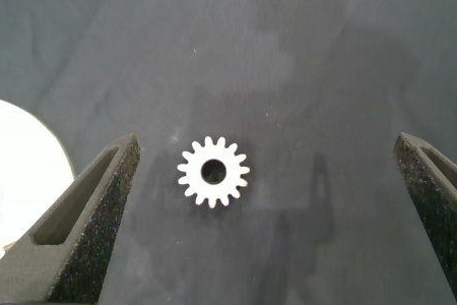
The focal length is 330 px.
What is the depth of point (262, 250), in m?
0.222
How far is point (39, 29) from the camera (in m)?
0.210
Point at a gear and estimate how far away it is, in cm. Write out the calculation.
Position in the image: (212, 168)
Edge pixels: (190, 195), (236, 149)
Apparent span = √((236 - 190)² + (195 - 149)²) = 65 px
Physical span ≈ 3.9 cm
Distance from the camera = focal length · physical span / apparent span = 330 · 3.9 / 65 = 19.8 cm
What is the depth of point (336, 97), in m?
0.223
